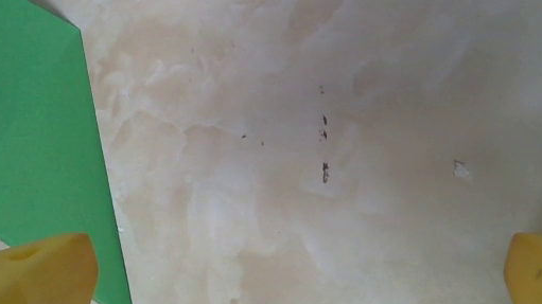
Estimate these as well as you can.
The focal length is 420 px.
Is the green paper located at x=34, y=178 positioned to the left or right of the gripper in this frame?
Left, that's it.
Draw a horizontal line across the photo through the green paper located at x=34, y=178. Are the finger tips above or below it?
In the photo, the finger tips are below the green paper located at x=34, y=178.
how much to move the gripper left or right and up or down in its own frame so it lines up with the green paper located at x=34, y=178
It's 4.7 inches left and 1.6 inches down in the gripper's frame.
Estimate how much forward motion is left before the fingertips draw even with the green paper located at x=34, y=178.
Around 3.3 inches to go.
